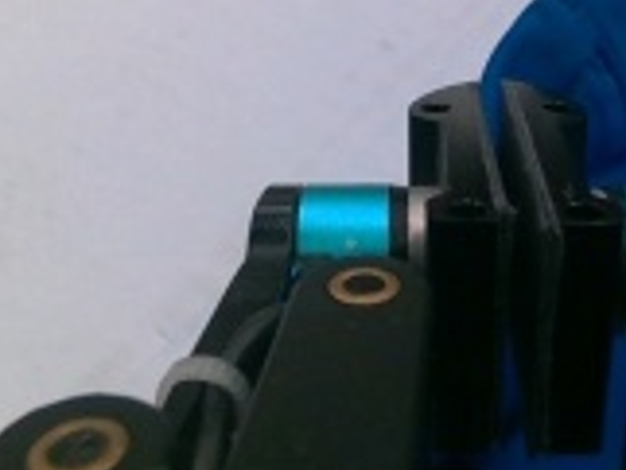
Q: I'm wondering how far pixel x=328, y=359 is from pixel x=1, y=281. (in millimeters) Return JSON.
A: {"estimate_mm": 182}
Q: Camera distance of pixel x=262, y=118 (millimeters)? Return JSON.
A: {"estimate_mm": 247}
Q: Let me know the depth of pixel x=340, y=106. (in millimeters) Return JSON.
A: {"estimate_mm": 245}
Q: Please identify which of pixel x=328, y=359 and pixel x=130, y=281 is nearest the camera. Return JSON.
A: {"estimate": "pixel x=328, y=359"}
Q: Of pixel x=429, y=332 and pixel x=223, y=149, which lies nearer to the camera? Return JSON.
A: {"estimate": "pixel x=429, y=332"}
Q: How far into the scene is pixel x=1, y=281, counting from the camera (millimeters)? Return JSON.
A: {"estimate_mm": 230}
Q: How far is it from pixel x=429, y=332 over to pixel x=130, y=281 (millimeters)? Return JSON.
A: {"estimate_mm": 164}
